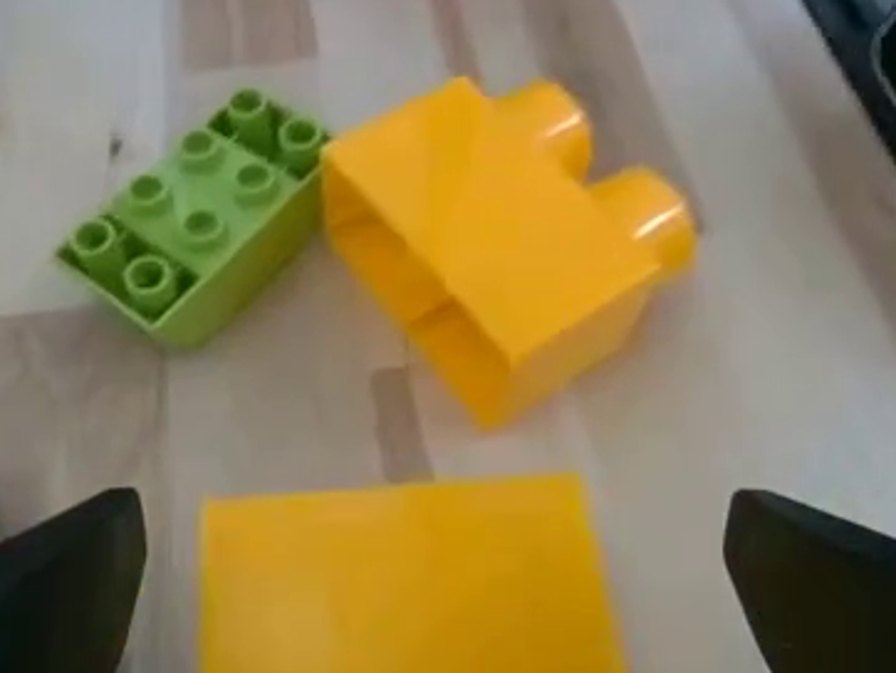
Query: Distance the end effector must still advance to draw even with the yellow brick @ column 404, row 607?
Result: around 1.0 centimeters
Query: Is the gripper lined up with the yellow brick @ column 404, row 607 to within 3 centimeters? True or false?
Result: true
